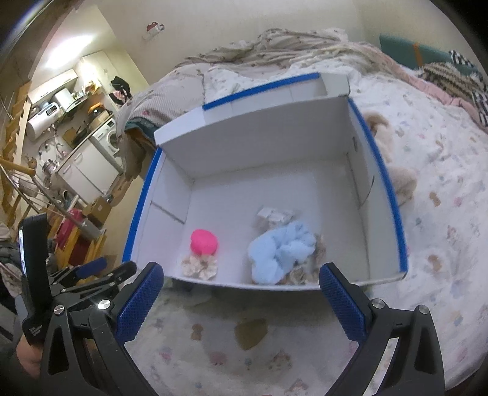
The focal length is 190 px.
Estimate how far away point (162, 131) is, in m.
0.34
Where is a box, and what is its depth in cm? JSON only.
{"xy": [290, 143], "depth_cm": 29.4}
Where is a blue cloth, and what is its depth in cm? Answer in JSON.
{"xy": [273, 253], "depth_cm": 21.9}
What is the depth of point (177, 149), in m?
0.33
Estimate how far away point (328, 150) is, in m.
0.29
